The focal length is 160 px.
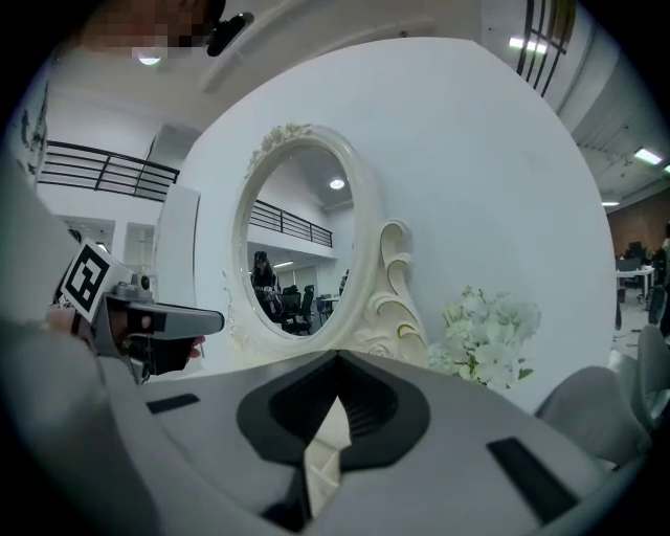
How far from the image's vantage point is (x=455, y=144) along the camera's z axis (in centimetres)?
23.4

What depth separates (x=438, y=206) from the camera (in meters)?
0.254

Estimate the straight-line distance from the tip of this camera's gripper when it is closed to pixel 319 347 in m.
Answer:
0.235

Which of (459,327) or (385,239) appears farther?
(385,239)

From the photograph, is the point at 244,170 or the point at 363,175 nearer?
the point at 363,175

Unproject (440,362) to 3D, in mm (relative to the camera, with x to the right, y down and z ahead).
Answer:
(125, 113, 157)

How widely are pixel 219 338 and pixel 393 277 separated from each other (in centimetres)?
79.0

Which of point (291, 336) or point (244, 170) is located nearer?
point (291, 336)

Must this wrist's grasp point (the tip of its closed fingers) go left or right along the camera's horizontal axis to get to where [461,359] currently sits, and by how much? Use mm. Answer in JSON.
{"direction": "right", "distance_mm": 147}

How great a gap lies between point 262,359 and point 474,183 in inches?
27.15

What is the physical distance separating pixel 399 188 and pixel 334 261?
206 mm

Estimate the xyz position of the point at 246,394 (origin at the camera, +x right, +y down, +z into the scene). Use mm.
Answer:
(-33, 45, 44)

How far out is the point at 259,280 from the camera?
503mm

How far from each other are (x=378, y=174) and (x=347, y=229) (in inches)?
5.52

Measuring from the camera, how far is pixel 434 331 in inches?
9.49

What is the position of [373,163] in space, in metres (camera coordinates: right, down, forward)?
(0.080, -0.237, 0.311)

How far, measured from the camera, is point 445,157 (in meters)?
0.245

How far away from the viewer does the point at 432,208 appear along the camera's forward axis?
0.259 meters

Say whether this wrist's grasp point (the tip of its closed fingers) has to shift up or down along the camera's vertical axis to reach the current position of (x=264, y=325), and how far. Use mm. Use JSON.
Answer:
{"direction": "down", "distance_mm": 115}

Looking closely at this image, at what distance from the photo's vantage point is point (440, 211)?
0.829ft

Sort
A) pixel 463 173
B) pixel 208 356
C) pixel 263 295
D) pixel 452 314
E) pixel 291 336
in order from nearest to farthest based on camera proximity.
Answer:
pixel 452 314, pixel 463 173, pixel 291 336, pixel 263 295, pixel 208 356

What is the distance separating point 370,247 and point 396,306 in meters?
0.109

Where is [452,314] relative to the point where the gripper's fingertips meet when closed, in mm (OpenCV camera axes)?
(160, 6, 73)

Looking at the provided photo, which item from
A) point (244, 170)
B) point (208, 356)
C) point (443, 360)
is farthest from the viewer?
point (208, 356)

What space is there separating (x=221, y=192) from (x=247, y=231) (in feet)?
1.438

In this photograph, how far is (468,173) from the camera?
227 mm

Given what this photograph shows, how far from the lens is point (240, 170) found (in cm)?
60.6
